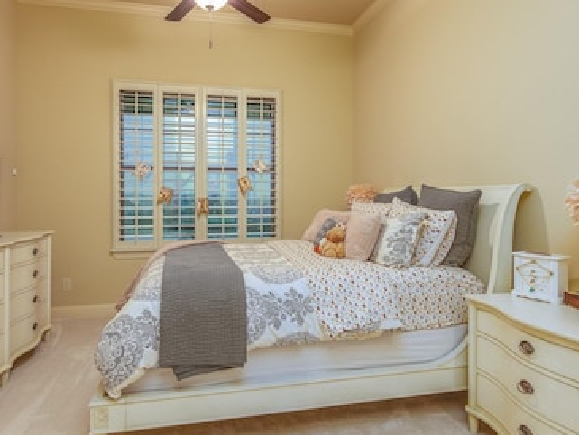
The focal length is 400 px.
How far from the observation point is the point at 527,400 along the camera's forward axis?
5.64ft

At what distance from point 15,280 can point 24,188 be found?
155 centimetres

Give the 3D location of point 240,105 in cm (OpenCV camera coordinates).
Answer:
(-54, -125, 437)

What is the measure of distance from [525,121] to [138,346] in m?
2.41

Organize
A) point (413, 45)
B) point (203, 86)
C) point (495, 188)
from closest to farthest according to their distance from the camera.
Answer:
point (495, 188)
point (413, 45)
point (203, 86)

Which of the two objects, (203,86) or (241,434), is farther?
(203,86)

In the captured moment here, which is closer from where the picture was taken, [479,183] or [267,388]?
[267,388]

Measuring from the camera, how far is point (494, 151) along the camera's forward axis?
261 cm

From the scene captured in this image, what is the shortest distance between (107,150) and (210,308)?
288 centimetres

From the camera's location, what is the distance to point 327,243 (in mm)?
2771

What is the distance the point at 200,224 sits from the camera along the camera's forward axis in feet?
14.1

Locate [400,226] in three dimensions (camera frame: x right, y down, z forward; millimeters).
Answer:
(666, 44, 2434)

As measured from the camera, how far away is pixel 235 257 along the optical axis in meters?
2.60

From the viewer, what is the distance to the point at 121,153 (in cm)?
410

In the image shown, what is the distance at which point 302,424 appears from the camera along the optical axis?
7.21 feet

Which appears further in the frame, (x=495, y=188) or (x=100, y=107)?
(x=100, y=107)

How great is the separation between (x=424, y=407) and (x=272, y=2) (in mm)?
3724

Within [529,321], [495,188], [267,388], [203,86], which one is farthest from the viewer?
[203,86]

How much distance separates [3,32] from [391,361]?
13.7ft

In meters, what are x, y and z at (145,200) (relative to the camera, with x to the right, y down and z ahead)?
(-1.52, -0.19, 4.19)

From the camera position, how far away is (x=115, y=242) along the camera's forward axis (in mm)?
4106

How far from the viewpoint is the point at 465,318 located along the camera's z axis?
7.46 ft

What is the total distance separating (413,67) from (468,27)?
0.72 m
